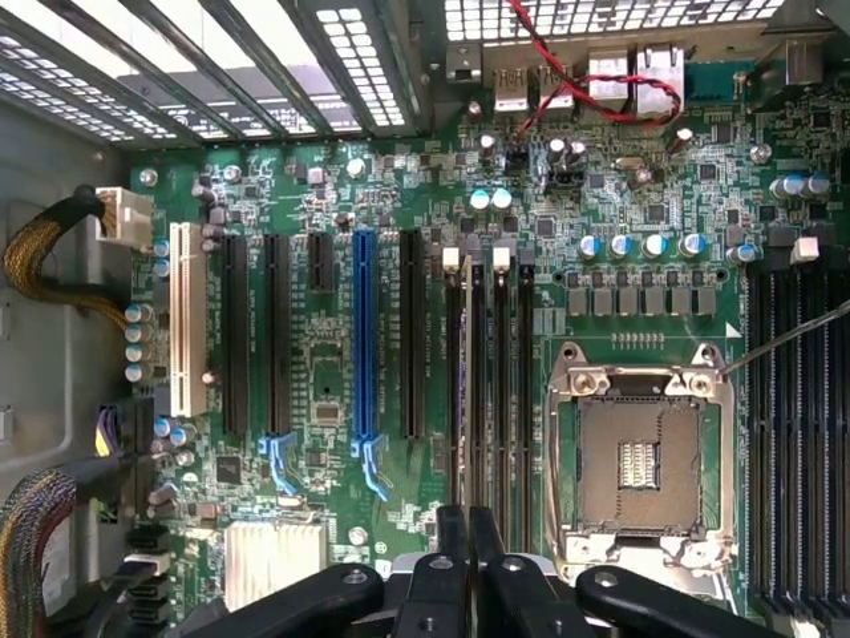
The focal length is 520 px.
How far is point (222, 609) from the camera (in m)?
0.203
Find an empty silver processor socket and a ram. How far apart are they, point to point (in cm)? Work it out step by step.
Empty silver processor socket: at (643, 459), depth ≈ 22.0 cm
Ram: at (466, 386), depth ≈ 22.4 cm
Offset in the image plane ≈ 8.1 cm
Depth offset = 22.4 - 22.0 = 0.4 cm
Straight-line distance = √(offset in the image plane² + depth offset²) = √(8.1² + 0.4²) = 8.1 cm
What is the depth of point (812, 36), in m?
0.187
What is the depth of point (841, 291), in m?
0.209
